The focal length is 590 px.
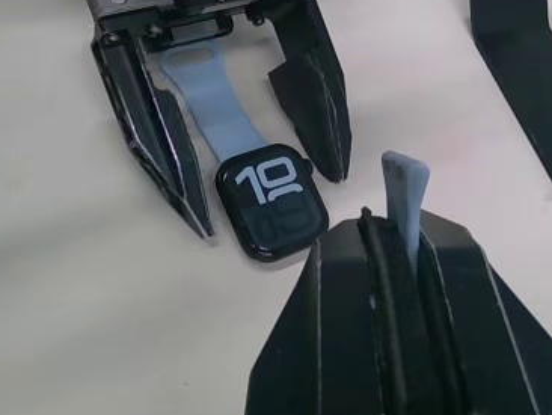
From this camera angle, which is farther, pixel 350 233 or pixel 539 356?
pixel 350 233

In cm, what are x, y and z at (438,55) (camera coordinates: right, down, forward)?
(7.7, -7.2, 27.3)

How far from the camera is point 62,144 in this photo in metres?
0.207

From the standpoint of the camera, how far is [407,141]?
0.243m

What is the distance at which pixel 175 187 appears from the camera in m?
0.196

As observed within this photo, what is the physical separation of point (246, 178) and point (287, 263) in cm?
3.3

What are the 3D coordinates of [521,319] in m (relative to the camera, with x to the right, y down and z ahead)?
(0.028, 0.013, 0.066)

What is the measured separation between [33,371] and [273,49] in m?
0.152

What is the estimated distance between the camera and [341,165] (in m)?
0.221

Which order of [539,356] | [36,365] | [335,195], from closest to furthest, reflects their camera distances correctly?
[539,356], [36,365], [335,195]

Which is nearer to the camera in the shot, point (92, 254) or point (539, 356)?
point (539, 356)

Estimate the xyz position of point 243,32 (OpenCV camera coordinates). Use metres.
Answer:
(-0.014, -0.075, 0.251)

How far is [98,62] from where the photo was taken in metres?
0.194

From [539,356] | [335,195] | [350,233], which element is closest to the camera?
[539,356]

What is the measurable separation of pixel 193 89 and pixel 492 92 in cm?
13.9

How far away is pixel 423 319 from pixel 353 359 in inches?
0.40

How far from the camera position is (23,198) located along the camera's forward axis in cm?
19.6

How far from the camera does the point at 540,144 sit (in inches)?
10.29

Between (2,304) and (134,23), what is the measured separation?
0.095 m

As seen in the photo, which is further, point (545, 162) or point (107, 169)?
point (545, 162)

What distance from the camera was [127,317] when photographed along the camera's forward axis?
186mm

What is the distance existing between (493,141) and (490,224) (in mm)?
43

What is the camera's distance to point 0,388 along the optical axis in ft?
0.561
